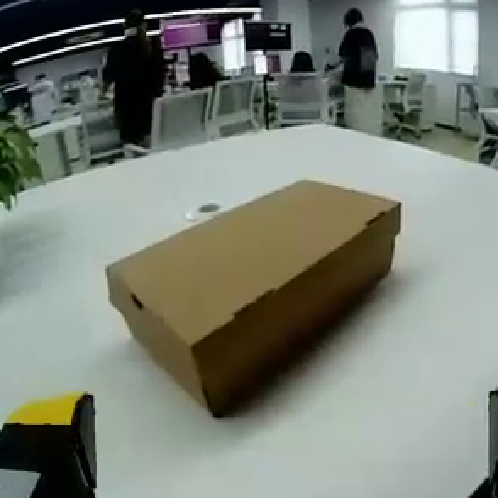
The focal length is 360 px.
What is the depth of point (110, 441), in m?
0.24
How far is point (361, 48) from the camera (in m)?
3.40
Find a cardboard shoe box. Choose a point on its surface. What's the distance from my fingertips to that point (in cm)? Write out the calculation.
Where the fingertips would meet: at (286, 376), depth ≈ 12.4 cm
Cardboard shoe box: at (222, 300), depth ≈ 26.3 cm
Forward = object depth - fingertip depth = 26.3 - 12.4 = 13.9 cm
Right of the fingertips ≈ -5.1 cm
Down from the fingertips ≈ -0.4 cm
Total distance = √(forward² + right² + down²) = √(13.9² + (-5.1)² + (-0.4)²) = 14.8 cm
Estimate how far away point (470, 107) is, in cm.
441.4
